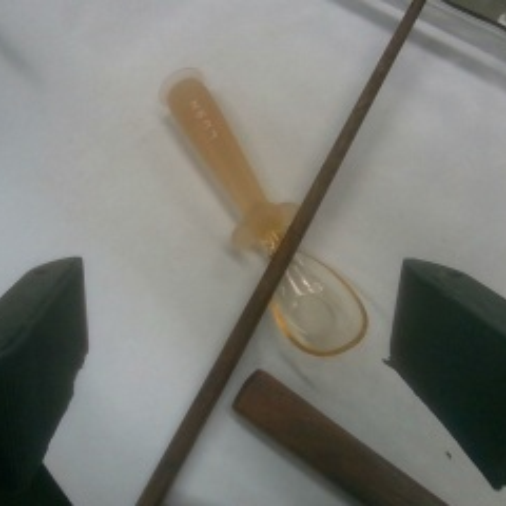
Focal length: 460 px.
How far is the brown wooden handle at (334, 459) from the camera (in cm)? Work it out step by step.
Actual size ≈ 1.4 cm
Endpoints: (323, 475), (351, 437)
Size in the image = √((351 − 323)² + (475 − 437)²) = 47 px
Depth = focal length × actual size / size in the image = 460 × 1.4 / 47 = 13.7 cm
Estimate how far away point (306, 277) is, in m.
0.167
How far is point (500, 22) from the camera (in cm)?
18.6
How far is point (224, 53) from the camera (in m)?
0.212
